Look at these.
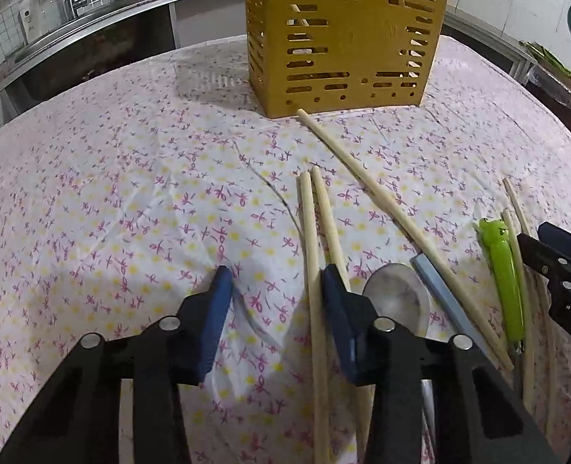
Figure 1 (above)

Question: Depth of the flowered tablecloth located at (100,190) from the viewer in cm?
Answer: Around 14.6 cm.

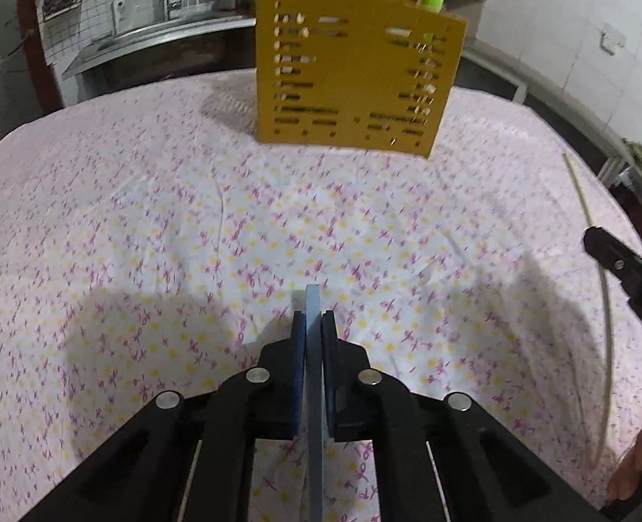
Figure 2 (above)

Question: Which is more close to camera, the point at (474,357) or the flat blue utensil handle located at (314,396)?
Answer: The flat blue utensil handle located at (314,396).

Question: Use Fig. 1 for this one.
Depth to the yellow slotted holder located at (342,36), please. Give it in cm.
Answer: Around 14.8 cm.

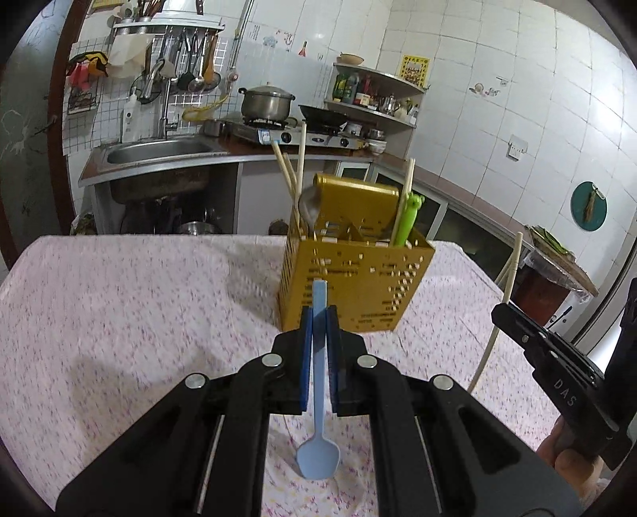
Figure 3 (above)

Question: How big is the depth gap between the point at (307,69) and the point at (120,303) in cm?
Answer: Around 113.0 cm.

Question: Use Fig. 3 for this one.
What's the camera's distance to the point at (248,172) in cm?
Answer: Around 95.7 cm.

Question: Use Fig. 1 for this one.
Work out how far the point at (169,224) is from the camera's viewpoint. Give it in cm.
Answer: Around 13.7 cm.

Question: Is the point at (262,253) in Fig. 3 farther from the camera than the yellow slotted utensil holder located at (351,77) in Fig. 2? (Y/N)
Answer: Y.

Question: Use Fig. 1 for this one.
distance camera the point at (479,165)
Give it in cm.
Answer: Around 17.4 cm.

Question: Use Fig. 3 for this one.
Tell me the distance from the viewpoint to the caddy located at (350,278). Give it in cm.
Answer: Around 24.4 cm.

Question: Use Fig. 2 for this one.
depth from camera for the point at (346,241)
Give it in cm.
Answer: Around 17.0 cm.

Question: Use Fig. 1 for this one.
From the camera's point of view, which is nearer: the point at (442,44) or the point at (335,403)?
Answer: The point at (335,403).

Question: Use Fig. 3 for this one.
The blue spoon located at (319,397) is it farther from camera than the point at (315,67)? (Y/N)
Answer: N.

